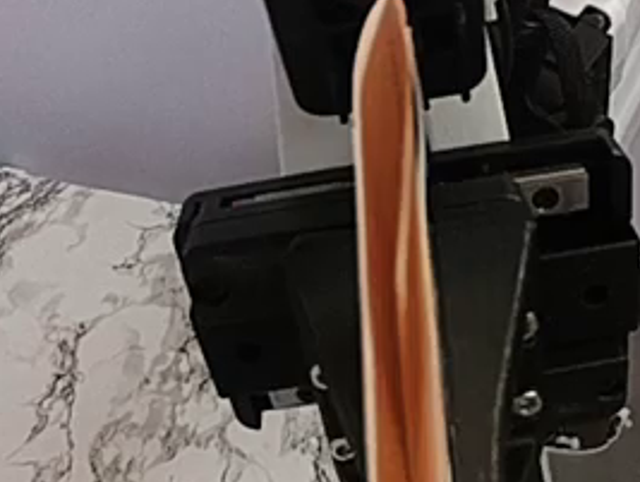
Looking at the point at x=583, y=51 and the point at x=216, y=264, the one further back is the point at x=583, y=51.
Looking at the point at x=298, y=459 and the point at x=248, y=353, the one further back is the point at x=298, y=459.
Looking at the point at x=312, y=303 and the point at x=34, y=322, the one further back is the point at x=34, y=322.
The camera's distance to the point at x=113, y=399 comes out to 454 millimeters.
